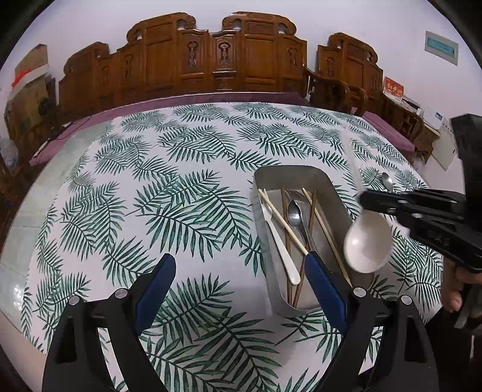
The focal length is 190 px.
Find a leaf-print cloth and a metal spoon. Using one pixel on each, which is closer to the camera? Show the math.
Leaf-print cloth: at (166, 178), depth ≈ 33.4 cm
Metal spoon: at (297, 219), depth ≈ 26.6 cm
Comparison: 26.6 < 33.4
Closer to the camera: metal spoon
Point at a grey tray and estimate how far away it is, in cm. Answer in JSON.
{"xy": [270, 178], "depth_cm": 29.6}
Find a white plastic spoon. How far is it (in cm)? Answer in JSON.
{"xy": [367, 247], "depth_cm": 15.7}
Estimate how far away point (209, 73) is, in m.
1.025
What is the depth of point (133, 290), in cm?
7.5
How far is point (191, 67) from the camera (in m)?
0.980
